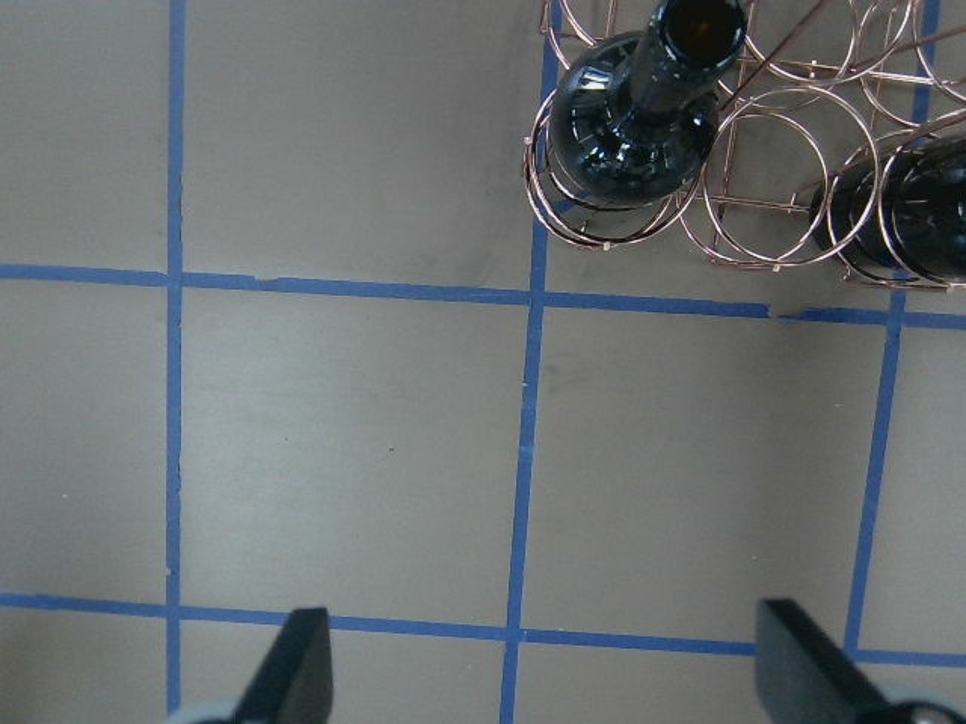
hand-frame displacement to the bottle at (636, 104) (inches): right 1.7, up 5.5, forward 4.3
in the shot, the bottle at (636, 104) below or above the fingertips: above
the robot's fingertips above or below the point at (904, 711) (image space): above
